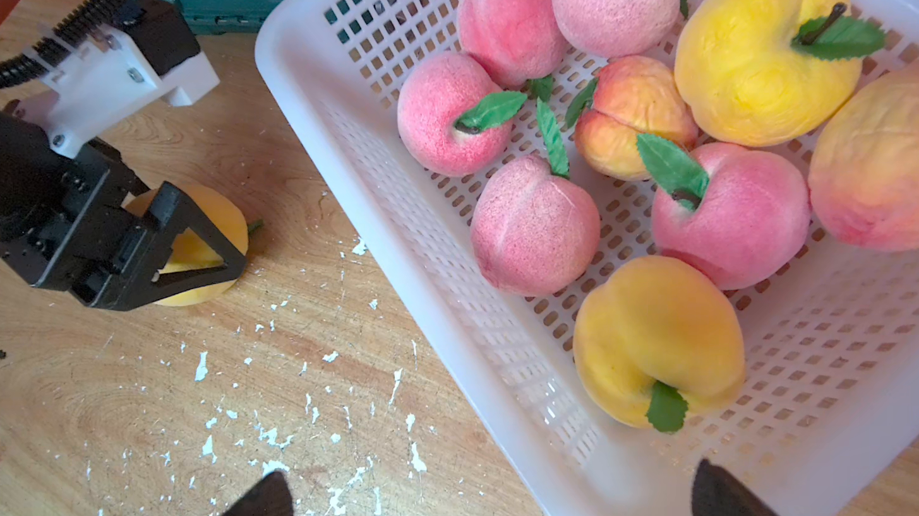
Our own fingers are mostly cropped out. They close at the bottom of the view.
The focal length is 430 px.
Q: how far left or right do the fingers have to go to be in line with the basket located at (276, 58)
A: Left: 132 mm.
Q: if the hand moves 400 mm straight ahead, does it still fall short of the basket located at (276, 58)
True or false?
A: False.
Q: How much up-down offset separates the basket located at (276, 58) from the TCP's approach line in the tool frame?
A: Up: 71 mm.
